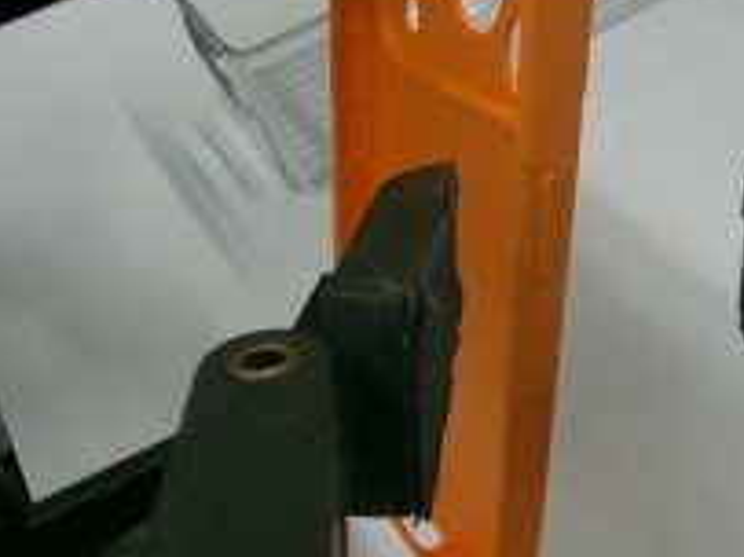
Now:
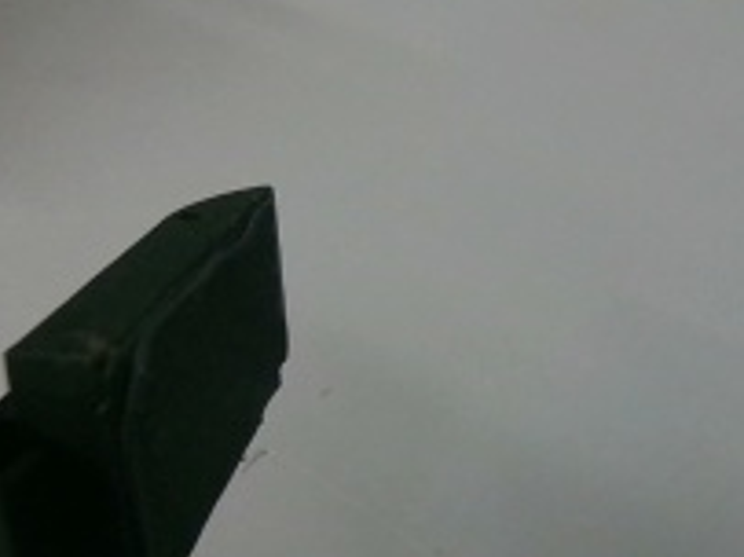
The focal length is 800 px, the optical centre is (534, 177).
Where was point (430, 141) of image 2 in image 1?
out of view
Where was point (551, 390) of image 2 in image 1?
out of view
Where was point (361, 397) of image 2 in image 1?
out of view
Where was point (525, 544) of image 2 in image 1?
out of view
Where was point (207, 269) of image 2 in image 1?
on the gripper
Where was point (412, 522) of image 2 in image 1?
out of view
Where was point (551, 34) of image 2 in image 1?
out of view
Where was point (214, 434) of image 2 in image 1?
on the gripper
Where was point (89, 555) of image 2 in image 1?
on the gripper
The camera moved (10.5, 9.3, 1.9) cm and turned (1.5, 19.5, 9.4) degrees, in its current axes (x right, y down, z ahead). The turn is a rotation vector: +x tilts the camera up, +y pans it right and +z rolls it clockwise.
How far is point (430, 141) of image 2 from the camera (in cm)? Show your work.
Match in image 1: out of view, so can't triangulate
Depth by eye ~ 22.9 cm
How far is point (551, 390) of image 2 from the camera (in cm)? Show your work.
Match in image 1: out of view, so can't triangulate
Depth by eye ~ 17.3 cm
